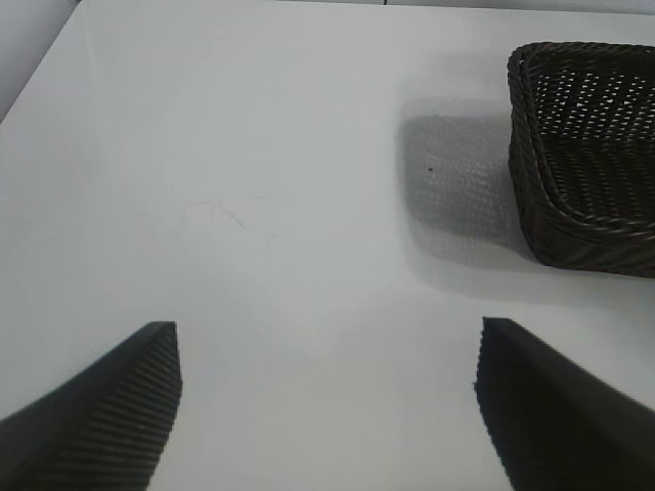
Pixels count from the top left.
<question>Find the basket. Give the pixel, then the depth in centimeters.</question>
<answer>(531, 143), 37.9 cm</answer>
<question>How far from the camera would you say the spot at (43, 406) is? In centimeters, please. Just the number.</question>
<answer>8.3</answer>
